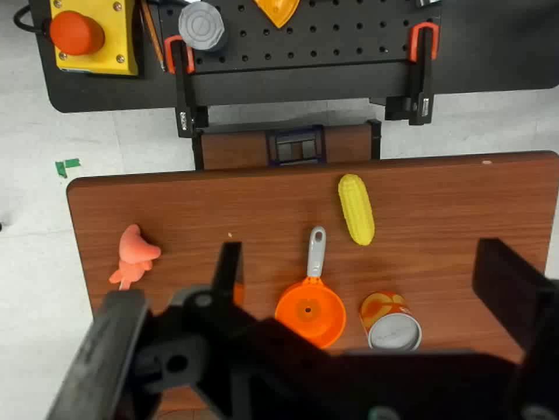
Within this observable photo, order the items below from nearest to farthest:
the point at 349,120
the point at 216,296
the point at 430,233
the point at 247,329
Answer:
the point at 247,329, the point at 216,296, the point at 430,233, the point at 349,120

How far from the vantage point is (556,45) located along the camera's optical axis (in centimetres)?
47.3

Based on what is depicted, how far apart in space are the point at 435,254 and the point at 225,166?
479mm

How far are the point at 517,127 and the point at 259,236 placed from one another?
1059 mm

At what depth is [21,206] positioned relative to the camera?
1301 millimetres

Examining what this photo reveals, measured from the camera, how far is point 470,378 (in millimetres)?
88

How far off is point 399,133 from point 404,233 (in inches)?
30.79

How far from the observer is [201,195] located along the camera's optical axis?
51.6 centimetres

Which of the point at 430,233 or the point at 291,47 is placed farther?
the point at 430,233

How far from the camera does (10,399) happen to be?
1.512 metres

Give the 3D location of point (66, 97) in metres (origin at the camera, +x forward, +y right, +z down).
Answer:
(0.497, -0.245, -0.129)

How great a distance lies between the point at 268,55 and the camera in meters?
0.472

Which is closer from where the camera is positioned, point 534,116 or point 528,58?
point 528,58

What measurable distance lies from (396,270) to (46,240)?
117.2 centimetres

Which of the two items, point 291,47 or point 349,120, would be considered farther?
point 349,120

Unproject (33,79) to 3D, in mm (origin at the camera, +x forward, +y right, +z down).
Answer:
(1188, -676, -360)

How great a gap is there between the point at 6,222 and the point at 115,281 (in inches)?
39.15

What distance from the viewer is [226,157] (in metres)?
0.867

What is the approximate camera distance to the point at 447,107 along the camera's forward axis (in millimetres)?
1229

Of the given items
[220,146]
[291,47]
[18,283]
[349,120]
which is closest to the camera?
[291,47]

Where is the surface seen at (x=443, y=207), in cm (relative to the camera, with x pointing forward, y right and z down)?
(52.0, 20.1, -0.3)

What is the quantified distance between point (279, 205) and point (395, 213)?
0.144 m

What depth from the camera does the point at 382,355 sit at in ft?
0.316
